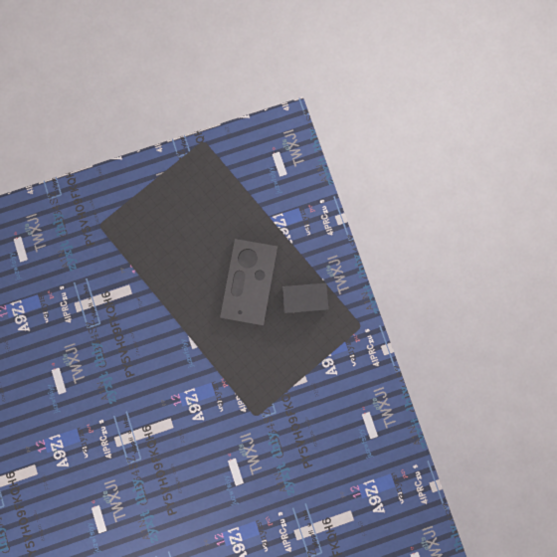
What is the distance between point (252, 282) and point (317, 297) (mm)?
Approximately 144 millimetres

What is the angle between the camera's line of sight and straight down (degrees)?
Approximately 5 deg

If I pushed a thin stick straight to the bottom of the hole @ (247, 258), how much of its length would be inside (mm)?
Approximately 14 millimetres

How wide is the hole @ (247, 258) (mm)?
Approximately 42 millimetres

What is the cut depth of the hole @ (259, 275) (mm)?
Approximately 14 millimetres

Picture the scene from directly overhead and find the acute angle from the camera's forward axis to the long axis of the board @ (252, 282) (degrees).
Approximately 11 deg

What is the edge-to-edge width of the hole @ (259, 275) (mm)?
Approximately 23 millimetres

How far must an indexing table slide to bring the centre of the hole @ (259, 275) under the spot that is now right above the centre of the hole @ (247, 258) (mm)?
Approximately 45 millimetres

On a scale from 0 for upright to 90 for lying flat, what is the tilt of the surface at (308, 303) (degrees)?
Approximately 90 deg

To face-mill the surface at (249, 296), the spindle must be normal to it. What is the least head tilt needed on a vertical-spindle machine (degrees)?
Approximately 0 deg

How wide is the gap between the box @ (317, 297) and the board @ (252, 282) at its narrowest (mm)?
Approximately 25 millimetres

